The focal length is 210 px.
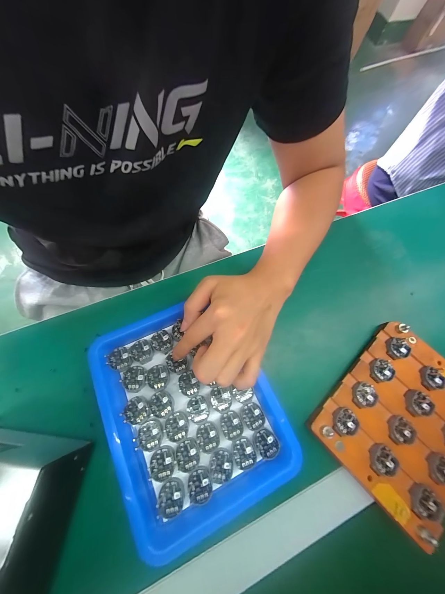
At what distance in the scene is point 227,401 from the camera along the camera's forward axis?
240 millimetres

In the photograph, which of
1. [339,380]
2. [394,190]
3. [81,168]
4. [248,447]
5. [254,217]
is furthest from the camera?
[254,217]

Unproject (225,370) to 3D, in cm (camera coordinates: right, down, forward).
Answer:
(0.3, 6.8, 19.4)

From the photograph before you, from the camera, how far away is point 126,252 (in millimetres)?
322

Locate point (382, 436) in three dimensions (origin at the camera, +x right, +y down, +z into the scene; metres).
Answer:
(0.179, 0.156, 0.235)

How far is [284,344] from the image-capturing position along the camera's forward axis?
0.921 feet

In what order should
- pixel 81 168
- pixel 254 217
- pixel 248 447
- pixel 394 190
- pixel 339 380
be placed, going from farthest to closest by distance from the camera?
pixel 254 217
pixel 394 190
pixel 339 380
pixel 248 447
pixel 81 168

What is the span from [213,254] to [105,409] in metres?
0.30

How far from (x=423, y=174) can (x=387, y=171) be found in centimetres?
10.0

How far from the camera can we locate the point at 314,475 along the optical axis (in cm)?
23.2

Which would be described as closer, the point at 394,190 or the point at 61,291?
the point at 61,291

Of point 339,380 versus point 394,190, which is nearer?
point 339,380

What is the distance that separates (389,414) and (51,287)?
0.53 metres

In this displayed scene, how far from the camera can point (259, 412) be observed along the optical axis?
0.775 feet

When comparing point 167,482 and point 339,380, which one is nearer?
point 167,482

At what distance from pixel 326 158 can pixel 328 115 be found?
0.06 metres

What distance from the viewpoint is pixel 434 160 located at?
0.59m

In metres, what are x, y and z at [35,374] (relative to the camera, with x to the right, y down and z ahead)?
(-0.228, 0.095, 0.256)

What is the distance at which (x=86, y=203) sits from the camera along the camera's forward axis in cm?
25.6

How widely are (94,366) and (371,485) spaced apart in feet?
1.06

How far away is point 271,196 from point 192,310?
1.40m

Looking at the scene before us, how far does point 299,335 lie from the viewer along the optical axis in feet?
0.94

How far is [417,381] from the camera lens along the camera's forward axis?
10.08 inches
